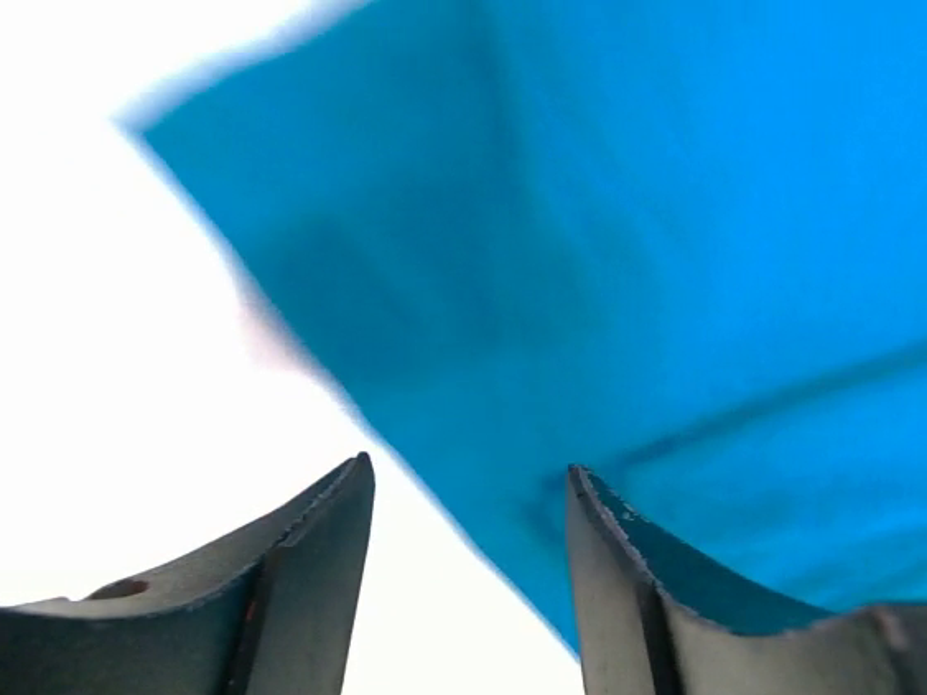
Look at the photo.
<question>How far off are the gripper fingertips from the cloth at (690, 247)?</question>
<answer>0.104 meters</answer>
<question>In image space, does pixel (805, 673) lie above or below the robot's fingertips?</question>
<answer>below</answer>
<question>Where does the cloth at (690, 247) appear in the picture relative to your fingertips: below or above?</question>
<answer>above</answer>
